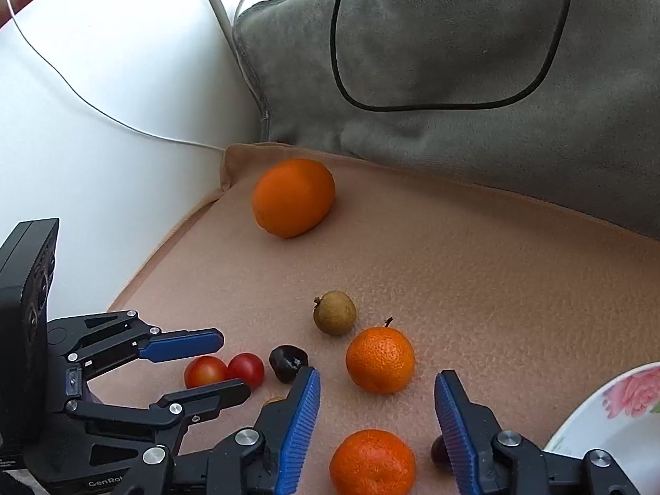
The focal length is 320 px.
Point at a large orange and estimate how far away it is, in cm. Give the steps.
Position in the image: (381, 355)
Opposite edges: (348, 372), (412, 349)
Span in pixels = √((412 - 348)² + (372 - 349)²) = 68 px
Actual span ≈ 3.6 cm
Distance from the camera = focal length · actual span / span in pixels = 320 · 3.6 / 68 = 16.9 cm
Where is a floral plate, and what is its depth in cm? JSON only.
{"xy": [632, 423], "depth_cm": 11.1}
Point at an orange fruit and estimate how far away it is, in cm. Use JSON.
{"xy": [372, 466], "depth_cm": 12.6}
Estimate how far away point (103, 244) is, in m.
0.26
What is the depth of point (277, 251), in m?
0.27
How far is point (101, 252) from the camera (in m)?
0.26
